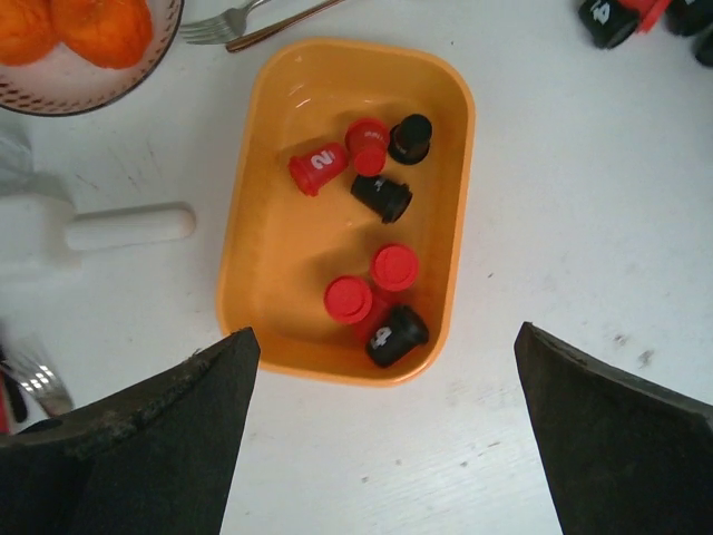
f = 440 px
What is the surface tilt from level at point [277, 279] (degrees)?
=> 2
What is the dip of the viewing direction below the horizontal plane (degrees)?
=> 86
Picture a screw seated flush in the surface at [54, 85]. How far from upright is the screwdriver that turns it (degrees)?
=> 18
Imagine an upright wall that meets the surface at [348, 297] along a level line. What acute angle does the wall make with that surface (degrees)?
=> 87
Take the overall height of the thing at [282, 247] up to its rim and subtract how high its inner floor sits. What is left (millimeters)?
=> 63
